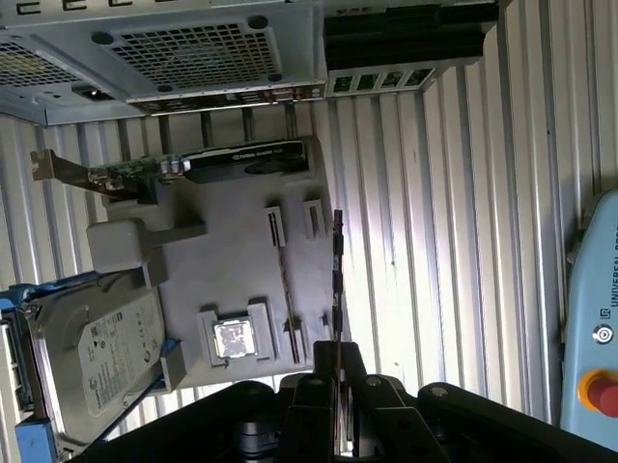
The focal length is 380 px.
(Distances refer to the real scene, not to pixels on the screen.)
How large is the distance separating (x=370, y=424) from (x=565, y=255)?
34.6 cm

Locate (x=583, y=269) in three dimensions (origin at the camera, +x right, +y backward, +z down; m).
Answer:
(0.238, -0.328, 0.030)

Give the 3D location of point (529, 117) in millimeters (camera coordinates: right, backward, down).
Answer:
(203, -349, -109)

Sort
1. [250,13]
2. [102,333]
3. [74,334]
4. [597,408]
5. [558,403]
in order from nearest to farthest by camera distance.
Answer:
[250,13] < [74,334] < [102,333] < [597,408] < [558,403]

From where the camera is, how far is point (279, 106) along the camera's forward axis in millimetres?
345

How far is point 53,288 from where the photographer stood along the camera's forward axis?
0.225 meters

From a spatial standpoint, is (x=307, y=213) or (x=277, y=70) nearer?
(x=277, y=70)

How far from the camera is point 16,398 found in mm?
209

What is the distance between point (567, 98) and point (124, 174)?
1.287 feet

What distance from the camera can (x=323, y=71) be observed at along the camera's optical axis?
0.895ft

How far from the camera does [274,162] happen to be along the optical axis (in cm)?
28.7

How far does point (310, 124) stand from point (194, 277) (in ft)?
0.575

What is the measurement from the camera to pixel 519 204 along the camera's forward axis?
0.355m

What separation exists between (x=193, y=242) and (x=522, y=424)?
30.5 centimetres

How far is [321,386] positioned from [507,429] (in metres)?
0.049

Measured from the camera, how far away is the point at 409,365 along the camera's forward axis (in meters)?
0.367

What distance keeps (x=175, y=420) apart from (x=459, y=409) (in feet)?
0.238

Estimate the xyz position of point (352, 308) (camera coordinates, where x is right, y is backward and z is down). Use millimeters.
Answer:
(41, -360, 69)

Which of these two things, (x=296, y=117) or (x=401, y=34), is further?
(x=296, y=117)

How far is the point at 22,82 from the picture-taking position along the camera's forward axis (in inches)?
10.92

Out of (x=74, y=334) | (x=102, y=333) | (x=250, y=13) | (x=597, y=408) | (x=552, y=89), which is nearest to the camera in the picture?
(x=250, y=13)

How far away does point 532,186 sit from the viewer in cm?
35.4

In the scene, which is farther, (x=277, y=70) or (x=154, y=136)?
(x=154, y=136)
